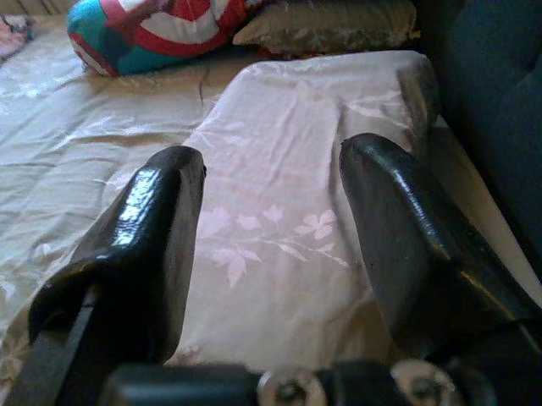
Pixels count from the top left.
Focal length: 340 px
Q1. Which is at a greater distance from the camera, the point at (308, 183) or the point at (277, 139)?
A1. The point at (277, 139).

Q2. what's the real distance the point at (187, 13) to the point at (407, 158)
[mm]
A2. 846mm.

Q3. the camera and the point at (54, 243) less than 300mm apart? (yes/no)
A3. No.

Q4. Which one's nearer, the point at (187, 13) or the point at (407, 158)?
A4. The point at (407, 158).

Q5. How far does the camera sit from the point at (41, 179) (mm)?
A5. 640mm.

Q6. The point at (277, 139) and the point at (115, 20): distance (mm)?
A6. 600mm.

